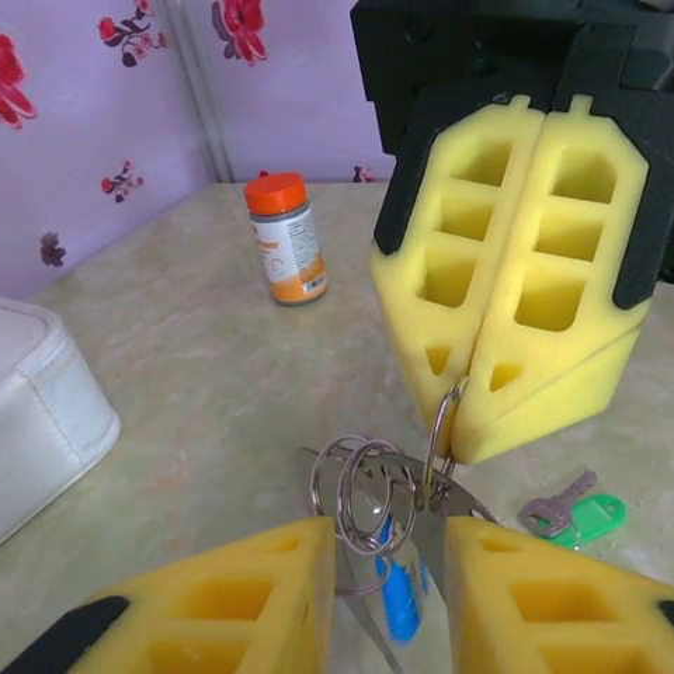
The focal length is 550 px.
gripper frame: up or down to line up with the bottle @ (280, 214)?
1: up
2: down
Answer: 2
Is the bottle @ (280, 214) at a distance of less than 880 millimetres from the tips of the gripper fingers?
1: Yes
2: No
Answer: 1
